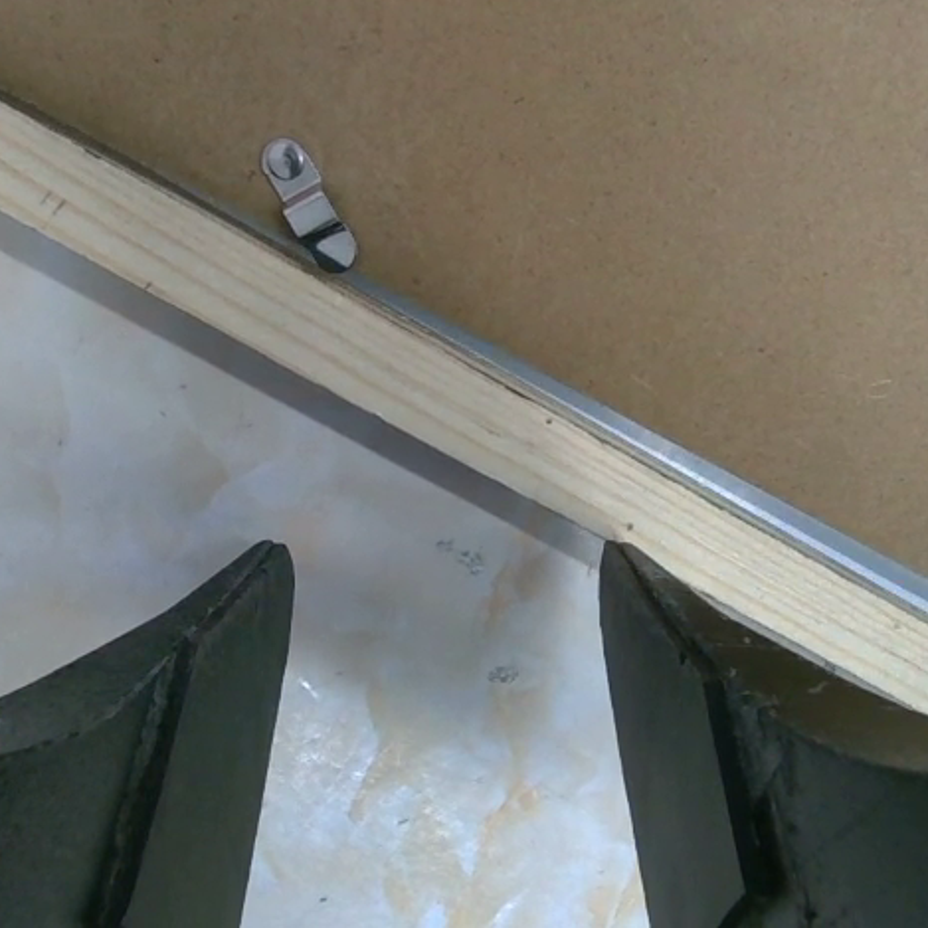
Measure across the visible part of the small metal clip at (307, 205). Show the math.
Physical size ≈ 2.6 cm
Edge pixels: (273, 140), (341, 270)
Size in the image = √((341 - 273)² + (270 - 140)²) = 147 px
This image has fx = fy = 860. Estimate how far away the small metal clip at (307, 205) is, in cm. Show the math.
Distance = focal length × physical size / size in the image = 860 × 2.6 / 147 = 15.2 cm
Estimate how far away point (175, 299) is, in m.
0.135
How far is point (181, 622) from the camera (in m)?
0.104
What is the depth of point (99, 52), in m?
0.147
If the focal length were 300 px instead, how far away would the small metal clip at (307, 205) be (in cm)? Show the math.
Distance = focal length × physical size / size in the image = 300 × 2.6 / 147 = 5.3 cm
